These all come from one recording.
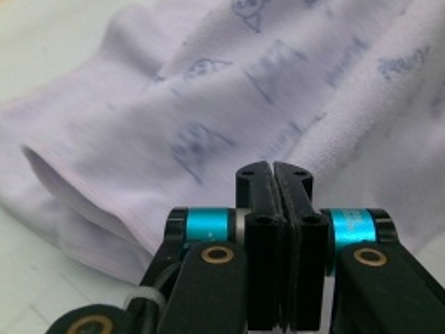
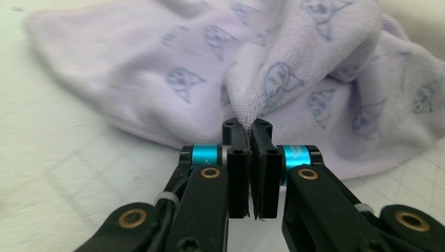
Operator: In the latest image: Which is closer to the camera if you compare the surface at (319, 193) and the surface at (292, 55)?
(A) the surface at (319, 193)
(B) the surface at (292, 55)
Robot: (A)
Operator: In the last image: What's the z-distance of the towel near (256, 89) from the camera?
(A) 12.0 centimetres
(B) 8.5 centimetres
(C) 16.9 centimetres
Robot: (A)
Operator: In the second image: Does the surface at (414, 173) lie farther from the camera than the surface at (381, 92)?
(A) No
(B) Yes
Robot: (B)
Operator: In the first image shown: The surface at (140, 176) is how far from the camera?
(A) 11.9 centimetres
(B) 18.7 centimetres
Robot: (B)
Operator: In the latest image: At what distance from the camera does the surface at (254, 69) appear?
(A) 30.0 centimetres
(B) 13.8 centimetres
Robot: (B)
